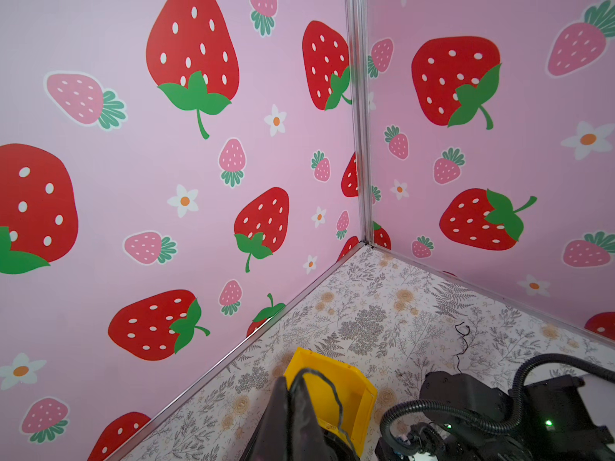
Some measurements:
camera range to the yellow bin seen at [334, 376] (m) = 0.569
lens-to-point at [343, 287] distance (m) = 0.816
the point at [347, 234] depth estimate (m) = 0.947
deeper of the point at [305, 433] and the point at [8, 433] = point at [8, 433]
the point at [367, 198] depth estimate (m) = 0.918
